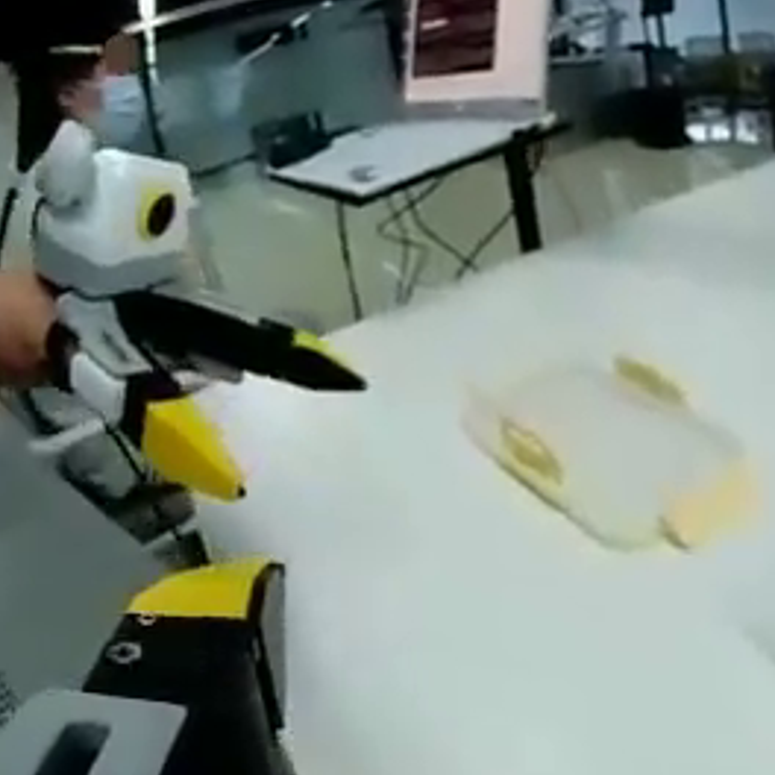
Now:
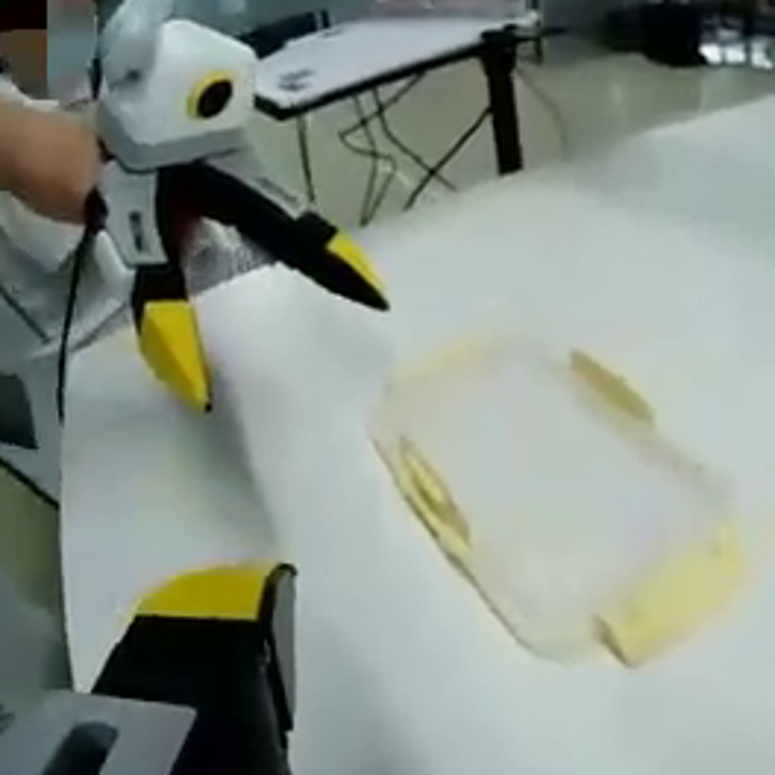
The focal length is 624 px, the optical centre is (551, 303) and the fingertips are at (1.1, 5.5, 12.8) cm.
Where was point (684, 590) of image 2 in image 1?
[719, 500]
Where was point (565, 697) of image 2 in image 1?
[643, 571]
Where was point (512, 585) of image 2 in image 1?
[595, 504]
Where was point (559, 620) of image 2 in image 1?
[631, 524]
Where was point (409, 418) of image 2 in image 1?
[505, 410]
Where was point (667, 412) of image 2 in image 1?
[694, 397]
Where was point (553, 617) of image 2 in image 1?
[626, 522]
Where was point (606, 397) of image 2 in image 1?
[646, 390]
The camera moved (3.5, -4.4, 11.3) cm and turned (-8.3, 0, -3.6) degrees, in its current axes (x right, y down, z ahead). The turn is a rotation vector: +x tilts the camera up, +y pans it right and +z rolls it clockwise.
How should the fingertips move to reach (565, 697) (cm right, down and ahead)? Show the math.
Same point in image 1: (643, 571)
Lens distortion: too large to triangulate
Estimated depth ~ 18.5 cm
Right of the camera ~ 0.5 cm
Down from the camera ~ 13.7 cm
Offset = (right, down, depth) - fingertips = (0.5, 13.7, 18.5) - (1.1, 5.5, 12.8) = (-0.6, 8.2, 5.7) cm
Would the fingertips close on that exact spot? no
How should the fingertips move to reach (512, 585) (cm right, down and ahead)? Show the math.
Same point in image 1: (595, 504)
Lens distortion: significant, but it mostly cancels in the depth
Without the rotation = (595, 504) rotated by (8.3, 0, 3.6) degrees = (584, 410)
Shift in y = 410 - 585 = -175 px
Pixels from centre = 410 - 303 = 107 px
Depth = (focal length * move down - pixels from centre * move ahead) / shift = (624 * (-4.4) - 107 * 11.3) / (-175) = (-2745.6 - 1209.1) / (-175) = -3954.7 / (-175) = 22.6 cm
Right of the camera ~ -1.5 cm
Down from the camera ~ 11.1 cm
Offset = (right, down, depth) - fingertips = (-1.5, 11.1, 22.6) - (1.1, 5.5, 12.8) = (-2.6, 5.6, 9.8) cm
Would the fingertips close on that exact spot? no
